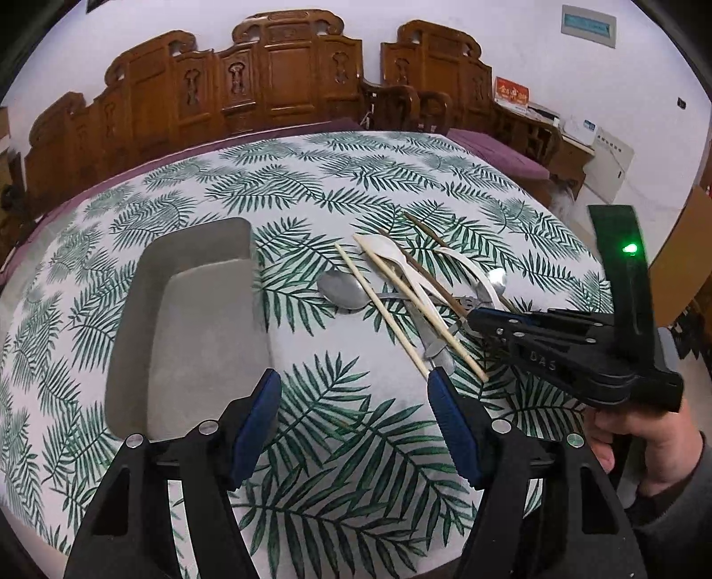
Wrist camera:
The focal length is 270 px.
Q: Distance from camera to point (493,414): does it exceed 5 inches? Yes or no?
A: yes
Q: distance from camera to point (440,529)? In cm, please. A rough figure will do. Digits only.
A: 13
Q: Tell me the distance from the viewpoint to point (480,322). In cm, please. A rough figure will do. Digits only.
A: 21
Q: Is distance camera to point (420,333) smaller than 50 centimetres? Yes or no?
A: yes
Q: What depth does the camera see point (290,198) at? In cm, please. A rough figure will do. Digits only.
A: 37
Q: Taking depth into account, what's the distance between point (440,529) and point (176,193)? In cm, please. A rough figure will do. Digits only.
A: 59
